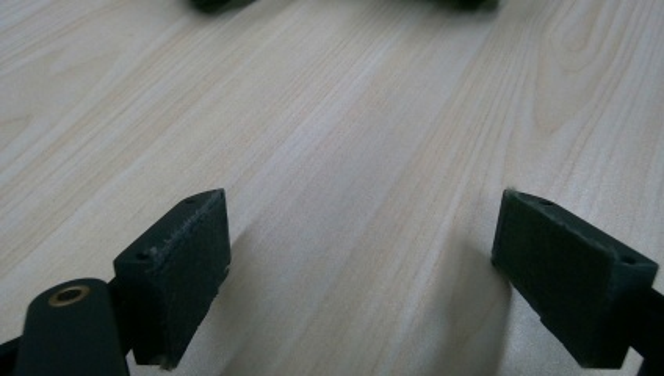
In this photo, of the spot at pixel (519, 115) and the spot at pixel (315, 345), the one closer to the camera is the spot at pixel (315, 345).
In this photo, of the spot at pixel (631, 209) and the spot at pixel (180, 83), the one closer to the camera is the spot at pixel (631, 209).
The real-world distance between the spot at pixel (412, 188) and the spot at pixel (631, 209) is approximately 2.8 in.
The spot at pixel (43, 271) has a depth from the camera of 4.0 in.
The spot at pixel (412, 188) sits 4.5 in from the camera.
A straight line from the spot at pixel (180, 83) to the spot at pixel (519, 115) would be 5.3 in long.
